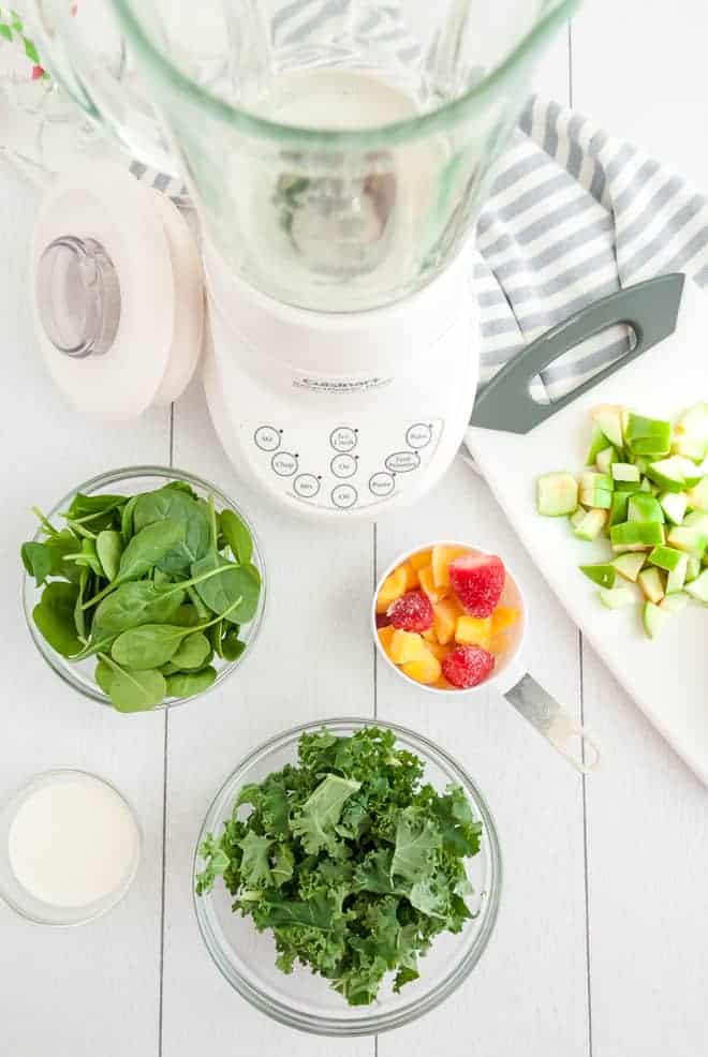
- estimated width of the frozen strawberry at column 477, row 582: 3 centimeters.
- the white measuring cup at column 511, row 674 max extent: 16 centimeters.
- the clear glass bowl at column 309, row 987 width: 17 centimeters.
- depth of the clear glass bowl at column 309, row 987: 106 centimeters.
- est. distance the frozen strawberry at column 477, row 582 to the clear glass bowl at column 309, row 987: 24 centimeters.
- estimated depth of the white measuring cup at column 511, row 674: 107 centimeters.
